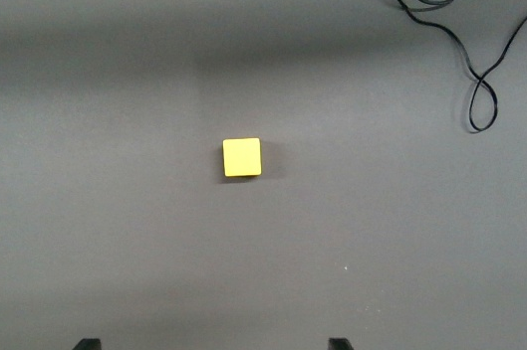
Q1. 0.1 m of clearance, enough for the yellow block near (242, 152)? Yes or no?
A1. yes

